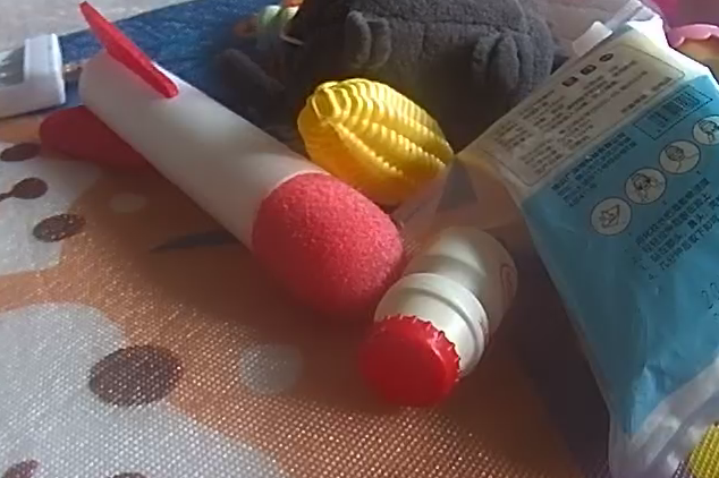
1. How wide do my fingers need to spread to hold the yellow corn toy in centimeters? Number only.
4.0
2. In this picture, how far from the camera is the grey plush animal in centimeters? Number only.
24.8
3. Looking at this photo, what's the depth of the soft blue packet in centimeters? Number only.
17.2
